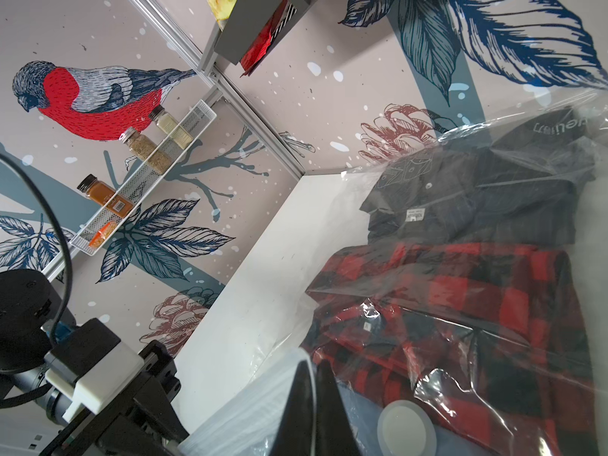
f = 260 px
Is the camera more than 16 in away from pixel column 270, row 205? Yes
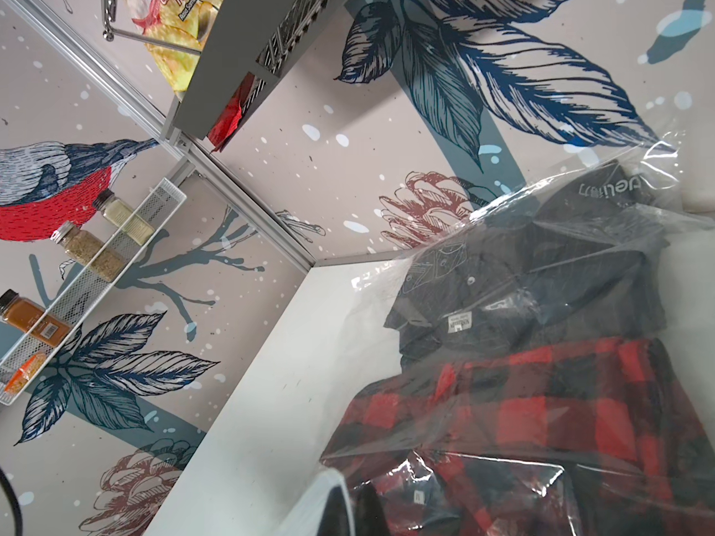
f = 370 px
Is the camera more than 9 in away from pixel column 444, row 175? Yes
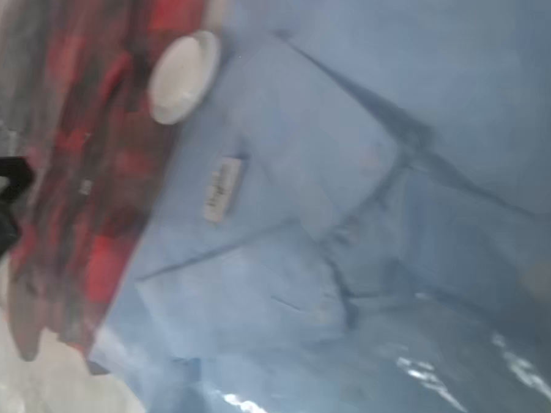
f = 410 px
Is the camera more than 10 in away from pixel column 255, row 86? No
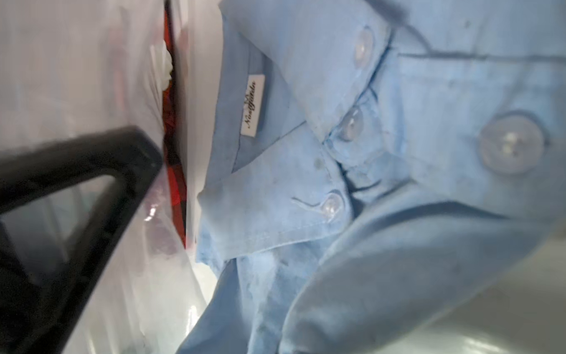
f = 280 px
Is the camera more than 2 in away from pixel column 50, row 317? Yes
